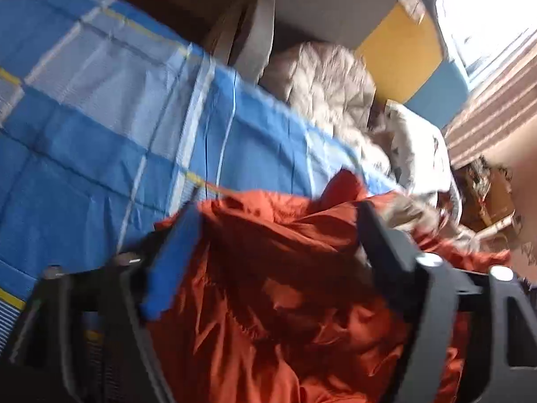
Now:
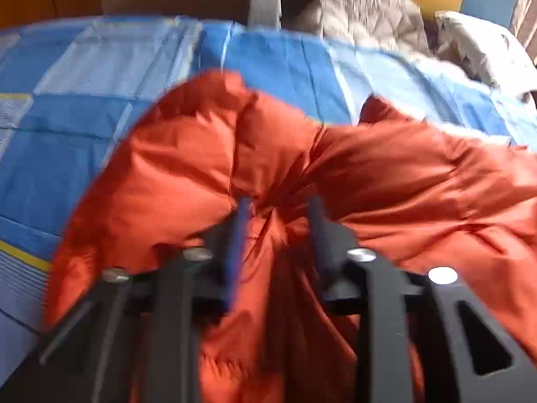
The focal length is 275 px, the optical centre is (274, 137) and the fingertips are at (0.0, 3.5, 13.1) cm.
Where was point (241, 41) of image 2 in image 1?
[244, 103]
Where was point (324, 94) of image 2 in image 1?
[298, 185]
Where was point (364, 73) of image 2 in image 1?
[327, 168]
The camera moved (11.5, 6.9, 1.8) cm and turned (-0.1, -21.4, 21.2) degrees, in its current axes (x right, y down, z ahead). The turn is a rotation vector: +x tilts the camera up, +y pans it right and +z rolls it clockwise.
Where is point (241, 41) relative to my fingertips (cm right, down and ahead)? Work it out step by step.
In image 1: (244, 103)
Lens distortion: small
Corrected for the turn = (244, 103) rotated by (0.1, 21.4, -21.2) degrees = (335, 96)
Disparity in x = 335 − 241 = 94 px
Pixels from centre = 335 − 274 = 61 px
Depth = (focal length × move right − pixels from centre × move ahead) / disparity = (275 × 11.5 − 61 × 1.8) / 94 = (3162.5 − 109.8) / 94 = 3052.7 / 94 = 32.5 cm
Right of the camera ≈ -4.1 cm
Down from the camera ≈ -11.9 cm
Offset = (right, down, depth) − fingertips = (-4.1, -11.9, 32.5) − (0.0, 3.5, 13.1) = (-4.1, -15.4, 19.4) cm
If I closed now, would that point be between the fingertips? no
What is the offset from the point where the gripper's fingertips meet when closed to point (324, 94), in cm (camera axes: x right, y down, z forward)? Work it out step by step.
In image 1: (298, 185)
Lens distortion: small
Corrected for the turn = (298, 185) rotated by (0.1, 21.4, -21.2) degrees = (427, 156)
Disparity in x = 427 − 324 = 103 px
Pixels from centre = 427 − 274 = 153 px
Depth = (focal length × move right − pixels from centre × move ahead) / disparity = (275 × 11.5 − 153 × 1.8) / 103 = (3162.5 − 275.4) / 103 = 2887.1 / 103 = 28.0 cm
Right of the camera = (x − centre x) × depth / focal length = (324 − 274) × 28.0 / 275 = 5.1 cm
Down from the camera = (y − centre y) × depth / focal length = (94 − 137) × 28.0 / 275 = -4.4 cm
Offset = (right, down, depth) − fingertips = (5.1, -4.4, 28.0) − (0.0, 3.5, 13.1) = (5.1, -7.9, 14.9) cm
If I closed now, would that point be between the fingertips? no
